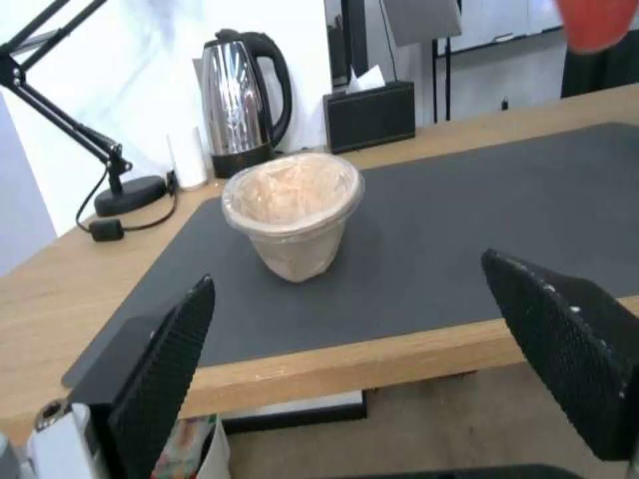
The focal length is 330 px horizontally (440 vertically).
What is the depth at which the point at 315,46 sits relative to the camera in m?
0.796

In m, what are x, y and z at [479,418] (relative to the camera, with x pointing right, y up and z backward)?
(0.638, -0.524, -1.266)

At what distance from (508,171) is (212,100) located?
1.923ft

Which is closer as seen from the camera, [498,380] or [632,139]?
[632,139]

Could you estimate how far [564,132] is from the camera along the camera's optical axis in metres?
0.579

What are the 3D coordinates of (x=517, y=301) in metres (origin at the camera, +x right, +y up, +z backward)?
(0.060, -0.014, -0.097)

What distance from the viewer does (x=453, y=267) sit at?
1.022 feet

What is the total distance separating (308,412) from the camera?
1.361m

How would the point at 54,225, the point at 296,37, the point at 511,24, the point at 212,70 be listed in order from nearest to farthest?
the point at 212,70 → the point at 296,37 → the point at 54,225 → the point at 511,24

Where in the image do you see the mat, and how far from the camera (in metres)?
(466, 220), 0.383 metres

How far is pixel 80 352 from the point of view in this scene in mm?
333

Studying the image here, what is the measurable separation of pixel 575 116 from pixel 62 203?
132.1cm

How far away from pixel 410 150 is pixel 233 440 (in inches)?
46.47

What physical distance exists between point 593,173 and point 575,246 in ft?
0.620

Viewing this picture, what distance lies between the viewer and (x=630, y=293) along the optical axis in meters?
0.245

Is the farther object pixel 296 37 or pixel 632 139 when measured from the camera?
pixel 296 37

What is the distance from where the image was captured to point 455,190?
1.508 feet

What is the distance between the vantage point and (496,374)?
1400 millimetres

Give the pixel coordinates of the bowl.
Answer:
(292, 212)
